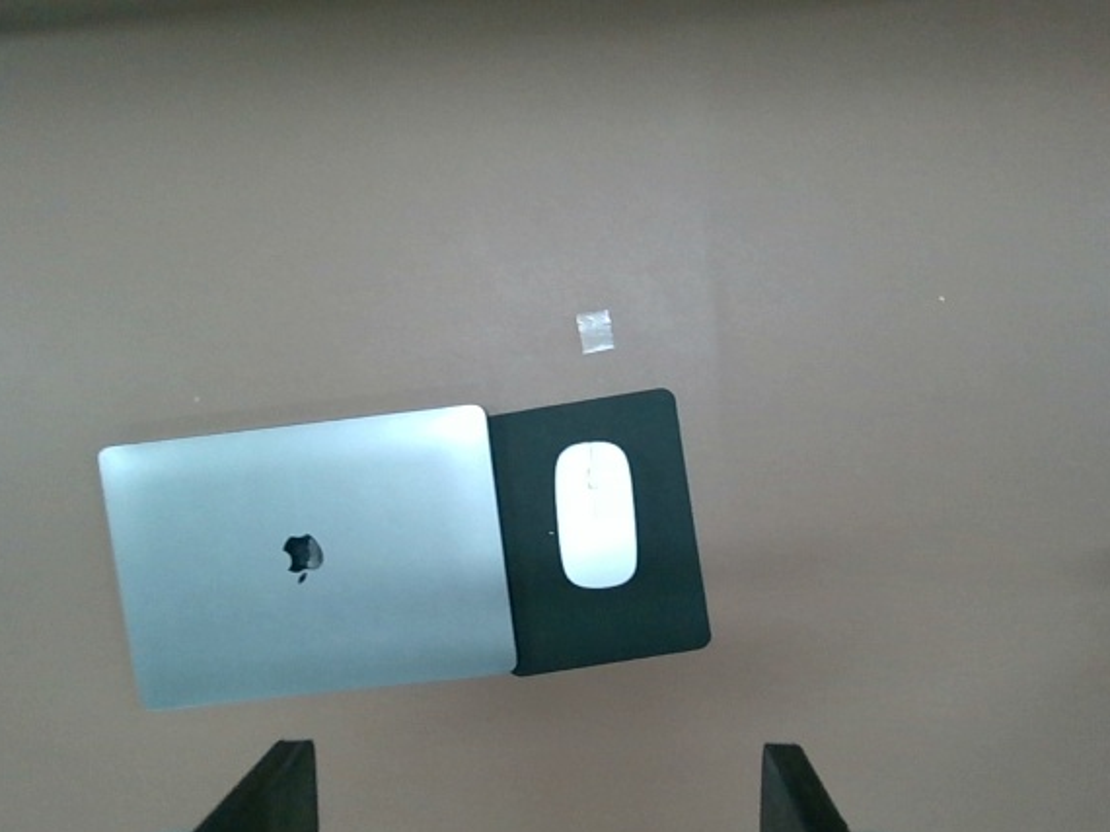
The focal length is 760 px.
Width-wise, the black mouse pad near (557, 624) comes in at 15 centimeters.
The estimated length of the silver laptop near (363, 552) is 30 centimeters.
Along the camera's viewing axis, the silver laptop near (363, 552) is 58 centimeters out.
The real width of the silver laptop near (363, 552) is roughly 21 centimeters.
